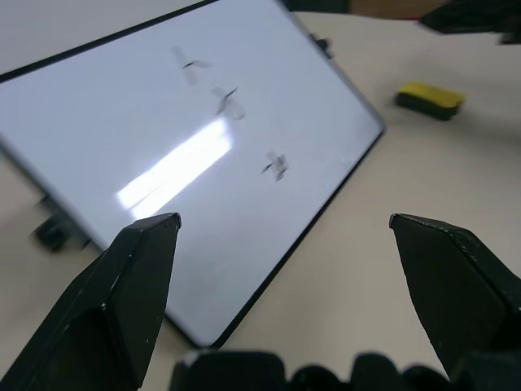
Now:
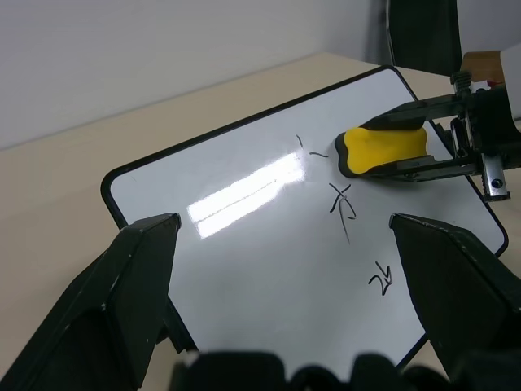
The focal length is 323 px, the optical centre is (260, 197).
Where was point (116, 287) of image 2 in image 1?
on the gripper
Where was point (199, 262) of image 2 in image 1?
[105, 168]
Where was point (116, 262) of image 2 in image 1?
on the gripper
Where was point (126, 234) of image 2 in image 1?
on the gripper
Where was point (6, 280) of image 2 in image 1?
out of view
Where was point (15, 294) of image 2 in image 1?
out of view
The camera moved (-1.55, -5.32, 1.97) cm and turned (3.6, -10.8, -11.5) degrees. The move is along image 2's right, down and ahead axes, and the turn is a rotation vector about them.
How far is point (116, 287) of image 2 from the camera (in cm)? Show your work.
In image 1: it moves with the camera, so can't triangulate
Depth by eye: about 6.2 cm
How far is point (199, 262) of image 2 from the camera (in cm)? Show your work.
In image 1: (105, 168)
Lens distortion: small
With the camera's turn undone = (105, 168) rotated by (-3.6, 10.8, 11.5) degrees = (181, 167)
Shift in y = 167 - 262 = -95 px
Pixels from centre = 167 - 197 = -30 px
Depth = (focal length * move down - pixels from centre * move ahead) / shift = (323 * (-5.32) - (-30) * 1.97) / (-95) = (-1718.36 - (-59.1)) / (-95) = -1659.26 / (-95) = 17.5 cm
